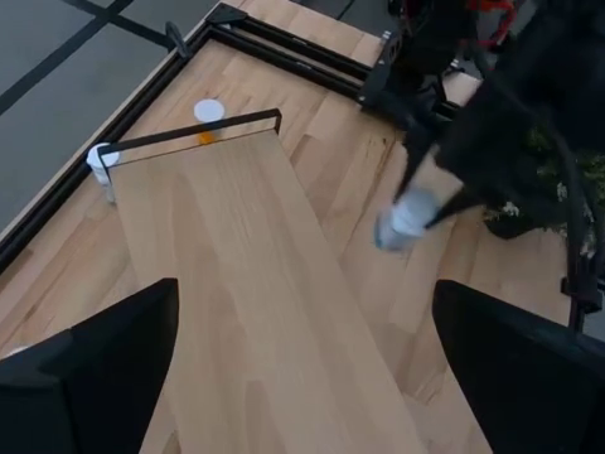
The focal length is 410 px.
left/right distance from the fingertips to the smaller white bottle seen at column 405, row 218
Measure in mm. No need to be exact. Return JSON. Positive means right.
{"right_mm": 111}
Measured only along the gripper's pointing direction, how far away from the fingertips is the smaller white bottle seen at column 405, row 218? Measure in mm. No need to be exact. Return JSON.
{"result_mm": 275}
